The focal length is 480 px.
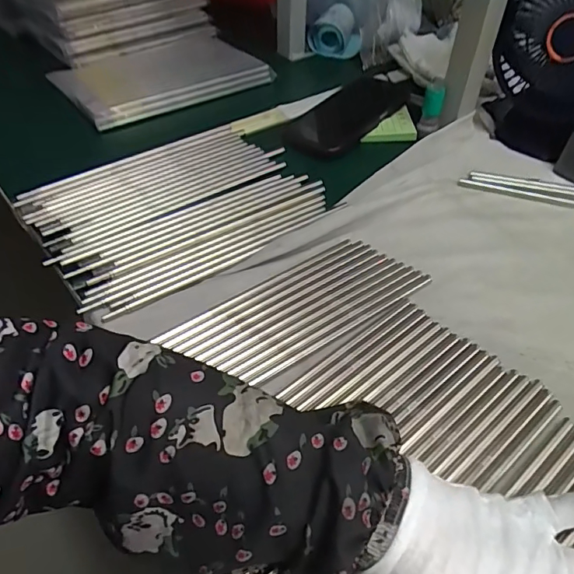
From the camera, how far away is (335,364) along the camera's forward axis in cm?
34.0

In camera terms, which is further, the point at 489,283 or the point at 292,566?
the point at 489,283

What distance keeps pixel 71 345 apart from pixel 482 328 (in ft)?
0.96

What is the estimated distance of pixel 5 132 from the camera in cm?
93.2

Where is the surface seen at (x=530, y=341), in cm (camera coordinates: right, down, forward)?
(19.1, 4.3, 36.2)

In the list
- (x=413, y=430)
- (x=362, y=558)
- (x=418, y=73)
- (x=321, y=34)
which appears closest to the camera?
(x=362, y=558)

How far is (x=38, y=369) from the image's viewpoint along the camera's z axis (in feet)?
0.71

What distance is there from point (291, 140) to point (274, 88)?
175 mm

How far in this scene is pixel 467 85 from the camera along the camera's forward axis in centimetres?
53.0

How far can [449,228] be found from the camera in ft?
1.50

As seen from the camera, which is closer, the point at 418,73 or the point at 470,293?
the point at 470,293

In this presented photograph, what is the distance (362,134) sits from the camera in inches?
22.10

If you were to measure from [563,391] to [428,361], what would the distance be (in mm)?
96

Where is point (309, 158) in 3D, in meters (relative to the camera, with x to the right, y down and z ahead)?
(0.027, -0.140, 0.533)

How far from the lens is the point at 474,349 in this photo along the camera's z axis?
1.152ft

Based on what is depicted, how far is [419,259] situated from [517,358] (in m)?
0.12

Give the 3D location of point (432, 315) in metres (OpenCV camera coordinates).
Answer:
(0.116, 0.023, 0.374)

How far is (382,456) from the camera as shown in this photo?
0.23 meters

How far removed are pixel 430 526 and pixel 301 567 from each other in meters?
0.06

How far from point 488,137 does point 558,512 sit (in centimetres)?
45.6

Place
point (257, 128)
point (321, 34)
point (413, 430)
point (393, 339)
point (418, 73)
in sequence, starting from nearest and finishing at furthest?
point (413, 430) < point (393, 339) < point (257, 128) < point (418, 73) < point (321, 34)

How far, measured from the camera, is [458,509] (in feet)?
0.75
